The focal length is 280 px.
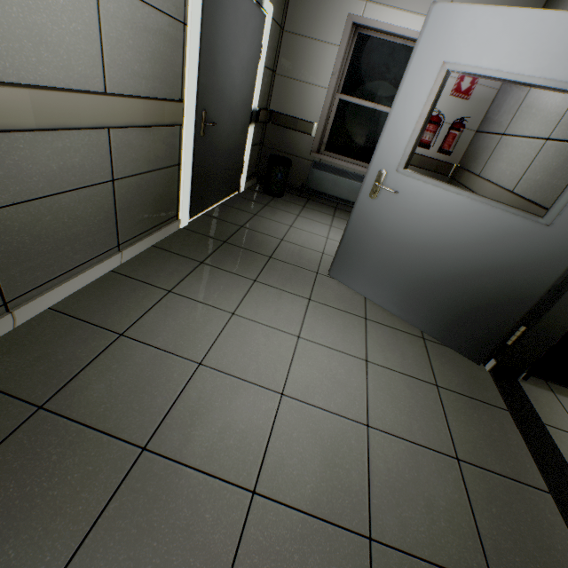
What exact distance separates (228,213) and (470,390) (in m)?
3.05

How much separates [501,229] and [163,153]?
100 inches

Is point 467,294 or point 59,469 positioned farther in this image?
point 467,294

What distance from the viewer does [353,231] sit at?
251 cm

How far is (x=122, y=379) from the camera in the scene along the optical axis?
1.45 m

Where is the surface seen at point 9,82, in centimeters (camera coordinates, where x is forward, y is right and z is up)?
(118, -114, 84)

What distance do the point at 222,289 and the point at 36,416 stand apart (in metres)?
1.30

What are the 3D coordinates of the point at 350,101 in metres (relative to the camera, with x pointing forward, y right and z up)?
(4.26, 0.99, 2.73)

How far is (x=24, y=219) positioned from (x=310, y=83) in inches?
164

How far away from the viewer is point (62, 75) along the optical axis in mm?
1371

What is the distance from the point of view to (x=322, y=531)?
113 cm

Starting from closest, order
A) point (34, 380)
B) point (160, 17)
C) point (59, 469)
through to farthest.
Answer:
point (59, 469), point (34, 380), point (160, 17)

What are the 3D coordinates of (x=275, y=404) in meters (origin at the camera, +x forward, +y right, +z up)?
(1.54, -0.05, -0.65)

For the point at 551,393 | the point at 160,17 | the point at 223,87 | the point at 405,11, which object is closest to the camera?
the point at 160,17

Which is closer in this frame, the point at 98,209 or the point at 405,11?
the point at 98,209

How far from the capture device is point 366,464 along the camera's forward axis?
4.55ft

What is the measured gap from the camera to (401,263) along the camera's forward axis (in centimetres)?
233

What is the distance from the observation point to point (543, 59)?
153 centimetres

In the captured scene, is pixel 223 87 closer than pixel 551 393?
No

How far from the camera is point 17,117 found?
47.3 inches

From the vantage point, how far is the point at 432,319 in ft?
7.59

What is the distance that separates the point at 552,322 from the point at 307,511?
1.98 m

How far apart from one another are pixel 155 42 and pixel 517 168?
3253 mm
